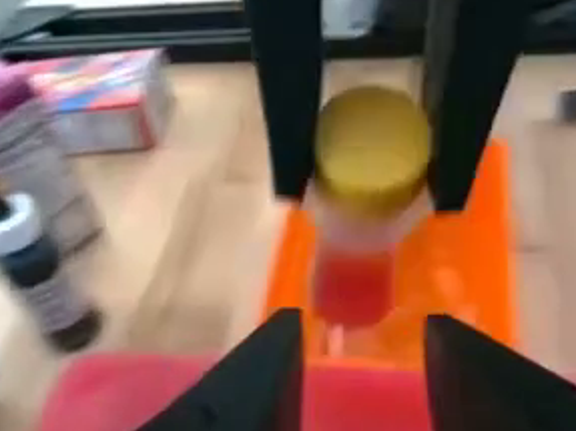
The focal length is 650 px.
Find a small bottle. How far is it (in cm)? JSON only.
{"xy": [7, 227], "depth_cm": 30.2}
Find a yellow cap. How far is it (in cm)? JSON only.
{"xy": [372, 125], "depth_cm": 8.3}
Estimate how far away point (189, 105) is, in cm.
52.1
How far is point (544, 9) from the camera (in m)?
0.532
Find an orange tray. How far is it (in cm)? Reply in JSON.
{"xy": [452, 279], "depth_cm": 35.3}
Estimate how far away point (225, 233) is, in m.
0.417
